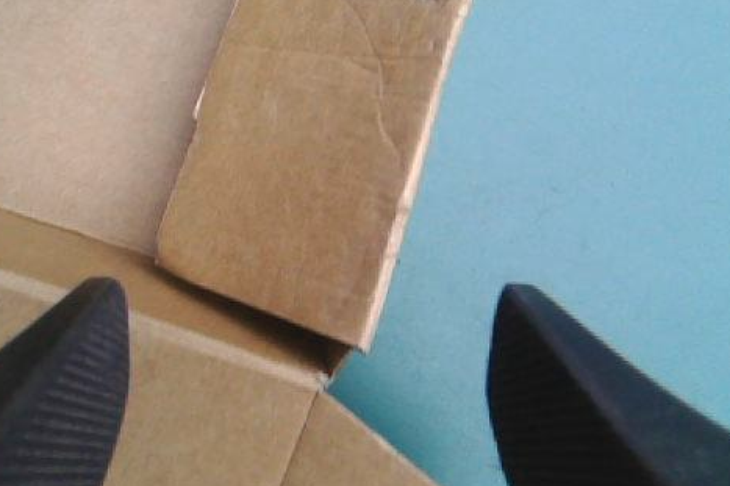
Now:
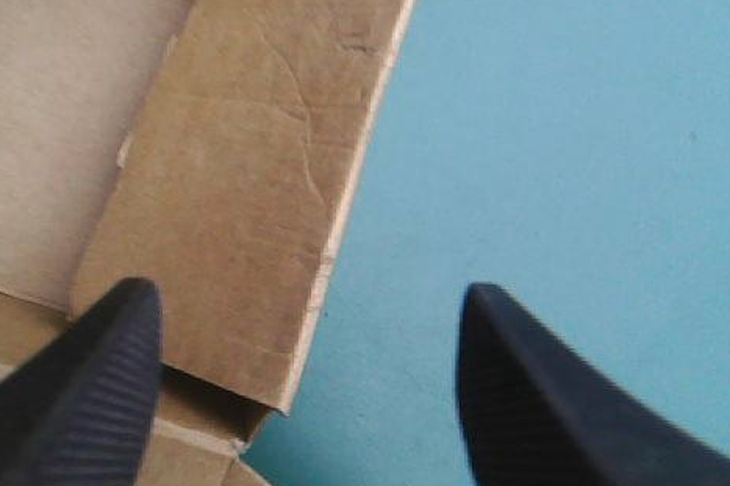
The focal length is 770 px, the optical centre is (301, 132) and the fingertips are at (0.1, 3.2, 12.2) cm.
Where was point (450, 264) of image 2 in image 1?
[524, 214]
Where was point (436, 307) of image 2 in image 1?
[510, 257]
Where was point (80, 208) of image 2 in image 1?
[159, 158]
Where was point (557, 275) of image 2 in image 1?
[632, 225]
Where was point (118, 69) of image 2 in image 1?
[186, 20]
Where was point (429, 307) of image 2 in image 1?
[502, 257]
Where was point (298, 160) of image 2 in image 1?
[371, 113]
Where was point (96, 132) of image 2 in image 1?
[169, 83]
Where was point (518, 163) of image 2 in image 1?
[595, 111]
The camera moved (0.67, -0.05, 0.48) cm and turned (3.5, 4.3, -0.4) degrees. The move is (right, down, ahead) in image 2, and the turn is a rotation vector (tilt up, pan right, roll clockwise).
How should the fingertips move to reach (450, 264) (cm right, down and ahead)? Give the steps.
Match in image 1: (524, 214)
Lens distortion: small
With the camera's turn undone = (524, 214) rotated by (-3.5, -4.3, 0.4) degrees = (463, 261)
Parallax in x = 463 - 450 = 13 px
Pixels from centre = 463 - 301 = 162 px
Depth = (focal length * move right - pixels from centre * move ahead) / parallax = (770 * 0.67 - 162 * 0.48) / 13 = (515.9 - 77.76) / 13 = 438.14 / 13 = 33.7 cm
Right of the camera = (x - centre x) * depth / focal length = (450 - 301) * 33.7 / 770 = 6.5 cm
Down from the camera = (y - centre y) * depth / focal length = (264 - 132) * 33.7 / 770 = 5.8 cm
From the fingertips = (right, down, depth) - fingertips = (6.5, 5.8, 33.7) - (0.1, 3.2, 12.2) = (6.4, 2.6, 21.5) cm
Would the fingertips close on that exact spot? no
